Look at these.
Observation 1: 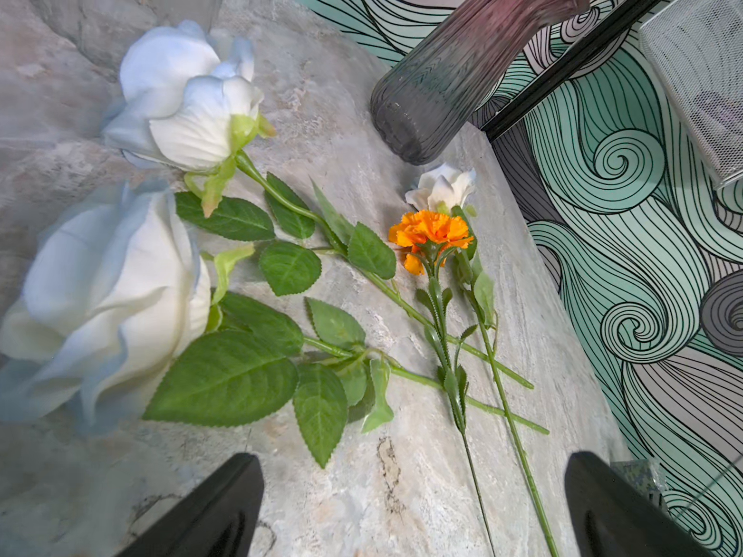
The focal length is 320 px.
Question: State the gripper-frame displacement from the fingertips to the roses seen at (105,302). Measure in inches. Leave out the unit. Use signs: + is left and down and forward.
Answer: (3.5, -1.7, 0.8)

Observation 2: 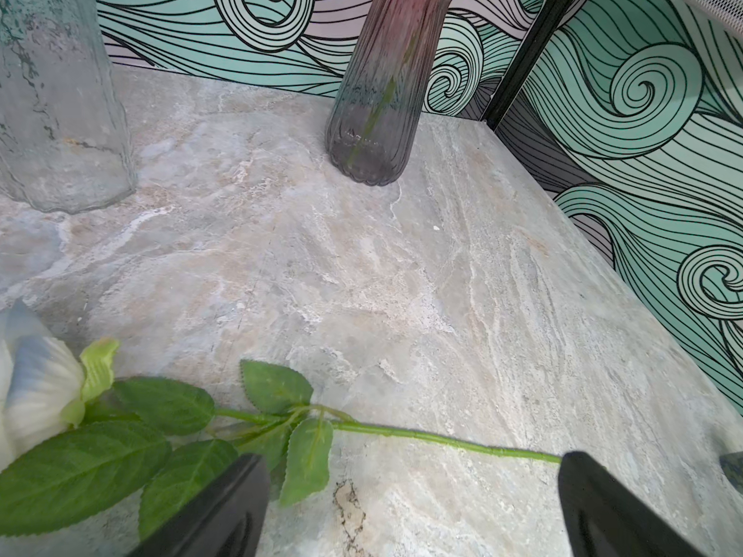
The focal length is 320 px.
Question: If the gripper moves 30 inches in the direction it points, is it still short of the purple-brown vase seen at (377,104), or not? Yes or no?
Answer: No.

